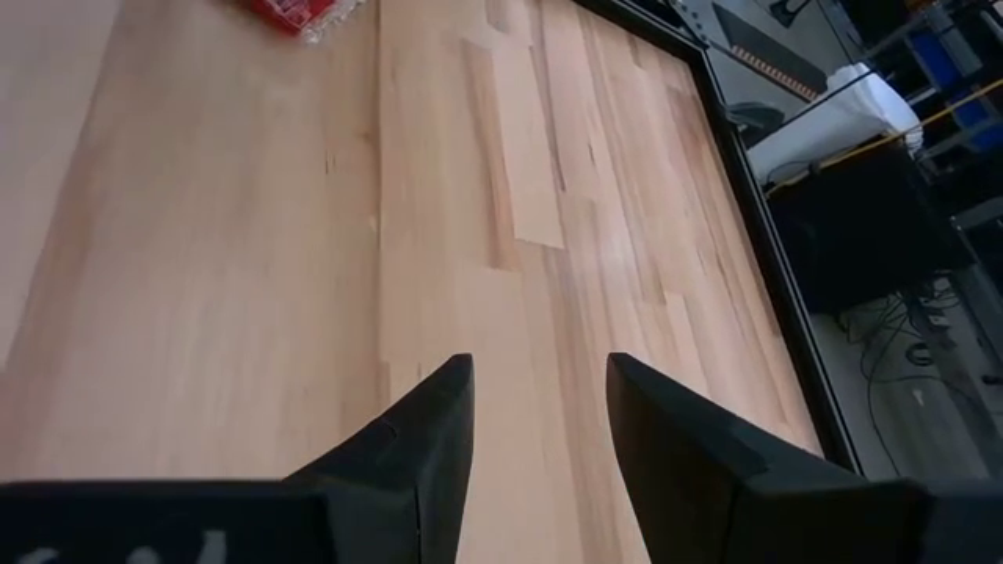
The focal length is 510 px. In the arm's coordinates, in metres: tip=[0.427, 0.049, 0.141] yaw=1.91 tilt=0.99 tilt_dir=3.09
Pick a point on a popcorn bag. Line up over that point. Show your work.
Popcorn bag: at (304, 25)
Where the gripper would land: (352, 476)
Offset right in the image ≈ -0.071 m
Offset up in the image ≈ 0.253 m
Image right, in the arm's axes = (cos(yaw), sin(yaw)) = (cos(1.91), sin(1.91)) = (-0.333, 0.943)
Image up, in the arm's axes = (-sin(yaw), cos(yaw)) = (-0.943, -0.333)
Move = offset right × image right + offset up × image up = -0.071 × (-0.333, 0.943) + 0.253 × (-0.943, -0.333) = (-0.215, -0.151) m
Target = tip + move = (0.427, 0.049) + (-0.215, -0.151) = (0.212, -0.102) m
Length of the move = √((-0.215)² + (-0.151)²) = 0.263 m
Lined up to begin with (within 0.02 m)? 0.263 ≥ 0.02, so no
